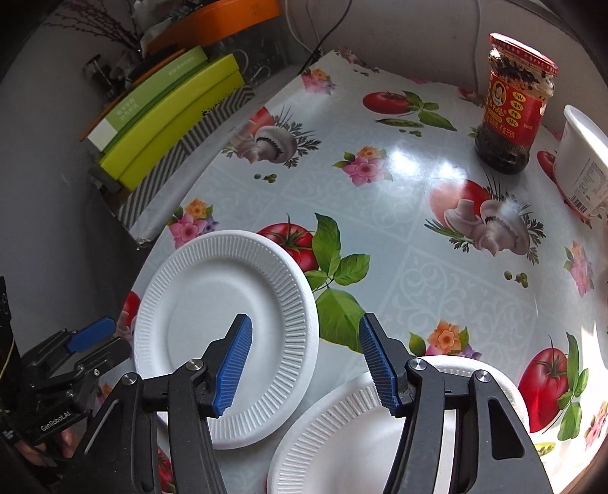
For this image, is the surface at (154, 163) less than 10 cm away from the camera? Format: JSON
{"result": false}
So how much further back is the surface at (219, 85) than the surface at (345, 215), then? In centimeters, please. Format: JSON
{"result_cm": 10.6}
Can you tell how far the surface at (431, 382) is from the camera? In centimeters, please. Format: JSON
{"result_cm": 6.3}
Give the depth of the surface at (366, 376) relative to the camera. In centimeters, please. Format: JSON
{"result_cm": 11.6}
